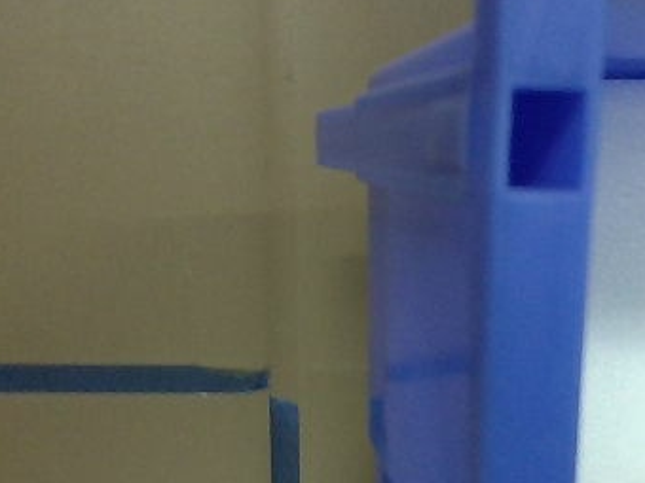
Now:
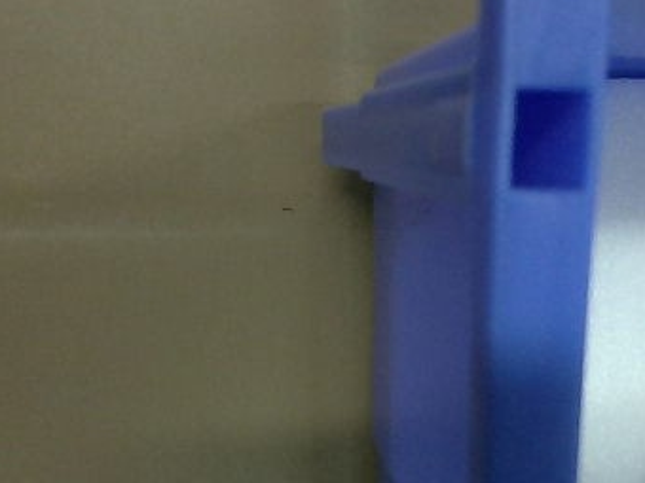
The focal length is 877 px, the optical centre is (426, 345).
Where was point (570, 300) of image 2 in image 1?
moved
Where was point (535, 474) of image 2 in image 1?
moved
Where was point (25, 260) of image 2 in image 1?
out of view
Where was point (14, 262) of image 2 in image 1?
out of view
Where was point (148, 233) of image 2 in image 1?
out of view
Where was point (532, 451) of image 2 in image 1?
moved
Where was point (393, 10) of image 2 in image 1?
out of view
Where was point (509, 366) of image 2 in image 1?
moved
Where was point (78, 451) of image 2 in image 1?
out of view
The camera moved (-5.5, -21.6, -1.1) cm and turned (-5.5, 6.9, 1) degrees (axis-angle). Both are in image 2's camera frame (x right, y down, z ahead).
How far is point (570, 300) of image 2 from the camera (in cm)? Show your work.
Match in image 1: it moved, so can't triangulate
Depth ≈ 10.2 cm
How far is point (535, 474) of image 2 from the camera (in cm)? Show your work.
Match in image 1: it moved, so can't triangulate
Depth ≈ 10.6 cm
